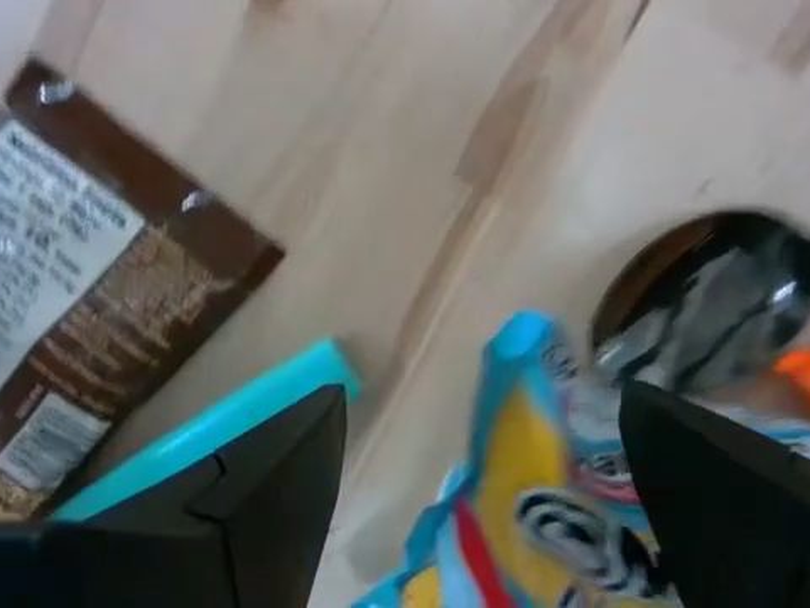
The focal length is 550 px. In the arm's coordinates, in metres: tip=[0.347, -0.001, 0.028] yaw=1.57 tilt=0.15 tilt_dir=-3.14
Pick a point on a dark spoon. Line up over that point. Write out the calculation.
Dark spoon: at (736, 293)
Spot straight below the gripper: (487, 404)
Error right in the picture ≈ 0.062 m
Error up in the picture ≈ 0.018 m
Picture right, in the arm's axes = (cos(yaw), sin(yaw)) = (cos(1.57), sin(1.57)) = (0.001, 1.000)
Picture up, in the arm's axes = (-sin(yaw), cos(yaw)) = (-1.000, 0.001)
Move = error right × picture right + error up × picture up = 0.062 × (0.001, 1.000) + 0.018 × (-1.000, 0.001) = (-0.018, 0.062) m
Goal = tip + move = (0.347, -0.001) + (-0.018, 0.062) = (0.329, 0.061) m
Distance to move = √((-0.018)² + 0.062²) = 0.065 m
Lined up to begin with (within 0.02 m)? 0.065 ≥ 0.02, so no
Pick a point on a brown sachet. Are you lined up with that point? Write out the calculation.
Brown sachet: at (53, 287)
Spot straight below the gripper: (487, 404)
Error right in the picture ≈ -0.112 m
Error up in the picture ≈ 0.018 m
Picture right, in the arm's axes = (cos(yaw), sin(yaw)) = (cos(1.57), sin(1.57)) = (0.001, 1.000)
Picture up, in the arm's axes = (-sin(yaw), cos(yaw)) = (-1.000, 0.001)
Move = error right × picture right + error up × picture up = -0.112 × (0.001, 1.000) + 0.018 × (-1.000, 0.001) = (-0.018, -0.112) m
Goal = tip + move = (0.347, -0.001) + (-0.018, -0.112) = (0.329, -0.113) m
Distance to move = √((-0.018)² + (-0.112)²) = 0.113 m
Lined up (within 0.02 m)? 0.113 ≥ 0.02, so no
